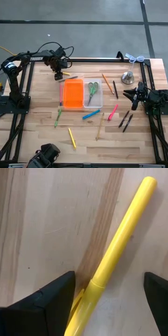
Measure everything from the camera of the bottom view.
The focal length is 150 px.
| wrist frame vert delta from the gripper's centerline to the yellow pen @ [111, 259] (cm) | up: 2 |
